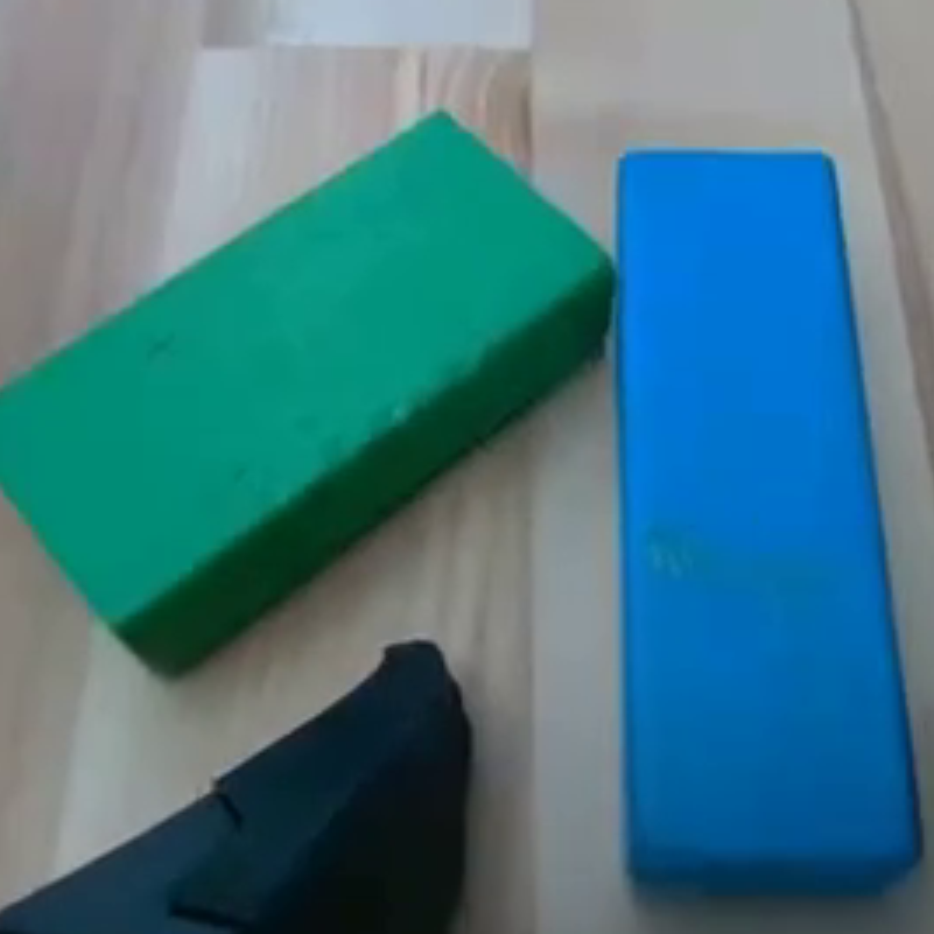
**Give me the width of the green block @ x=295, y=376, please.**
2.9 cm

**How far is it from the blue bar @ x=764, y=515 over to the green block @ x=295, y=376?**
4.3 cm

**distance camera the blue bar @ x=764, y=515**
9.7 cm

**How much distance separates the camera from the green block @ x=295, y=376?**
10.1 cm

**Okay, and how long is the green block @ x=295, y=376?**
5.5 cm

